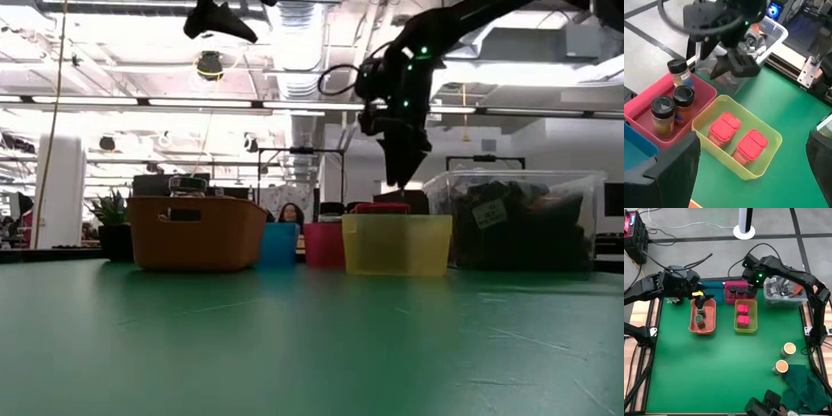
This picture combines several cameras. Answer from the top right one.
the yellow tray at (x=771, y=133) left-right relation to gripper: right
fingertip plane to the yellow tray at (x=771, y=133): 32.0 centimetres
